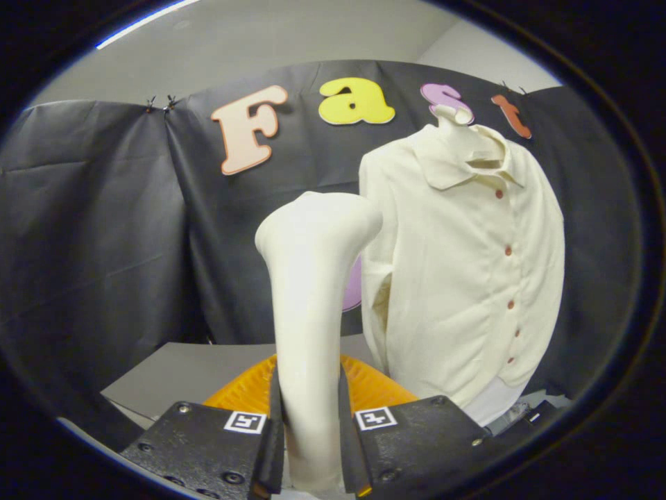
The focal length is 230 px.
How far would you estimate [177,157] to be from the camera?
1.804 ft

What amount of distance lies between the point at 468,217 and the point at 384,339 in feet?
0.772

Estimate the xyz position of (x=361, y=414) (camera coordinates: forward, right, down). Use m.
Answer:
(0.060, 0.012, 0.067)

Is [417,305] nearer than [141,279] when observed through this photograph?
Yes

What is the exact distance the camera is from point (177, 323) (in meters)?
0.479

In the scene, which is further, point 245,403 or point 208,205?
point 208,205

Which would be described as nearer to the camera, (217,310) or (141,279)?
(141,279)

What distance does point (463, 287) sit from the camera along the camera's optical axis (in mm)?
277

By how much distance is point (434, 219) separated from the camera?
28.2 centimetres

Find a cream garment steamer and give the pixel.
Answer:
(309, 305)

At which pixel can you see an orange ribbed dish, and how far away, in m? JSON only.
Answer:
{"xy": [375, 389], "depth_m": 0.086}

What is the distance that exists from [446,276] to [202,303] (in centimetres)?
64.1

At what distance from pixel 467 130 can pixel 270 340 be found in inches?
32.37

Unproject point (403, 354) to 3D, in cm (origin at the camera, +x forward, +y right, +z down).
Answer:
(28.3, 10.5, 16.9)

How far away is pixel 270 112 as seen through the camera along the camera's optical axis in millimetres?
557

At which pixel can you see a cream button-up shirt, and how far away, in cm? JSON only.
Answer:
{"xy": [473, 278], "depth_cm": 27.6}

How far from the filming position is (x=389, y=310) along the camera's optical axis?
29.4 centimetres

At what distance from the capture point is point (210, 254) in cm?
60.9

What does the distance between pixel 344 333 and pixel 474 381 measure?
1.540 ft

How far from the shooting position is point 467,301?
0.905 ft

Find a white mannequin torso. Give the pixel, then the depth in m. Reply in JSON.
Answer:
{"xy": [455, 128], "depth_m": 0.287}

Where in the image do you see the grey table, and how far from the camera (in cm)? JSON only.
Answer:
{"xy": [188, 371], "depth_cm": 31.0}
